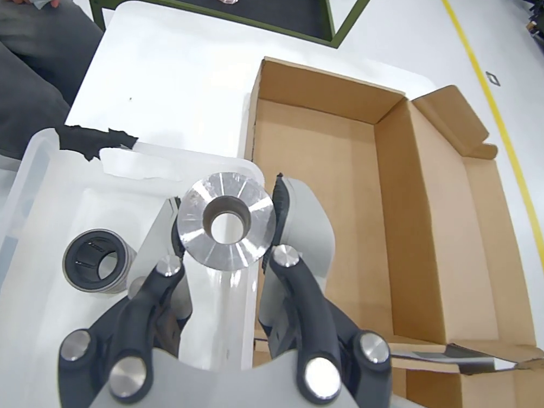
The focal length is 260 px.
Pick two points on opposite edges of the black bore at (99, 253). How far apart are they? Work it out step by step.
True span: about 5.0 cm
Endpoints: (88, 292), (106, 230)
Apparent span = sqrt((106 - 88)^2 + (292 - 230)^2) = 65 px
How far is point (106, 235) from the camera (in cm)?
21.8
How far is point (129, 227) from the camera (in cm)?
28.9
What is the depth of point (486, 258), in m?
0.379
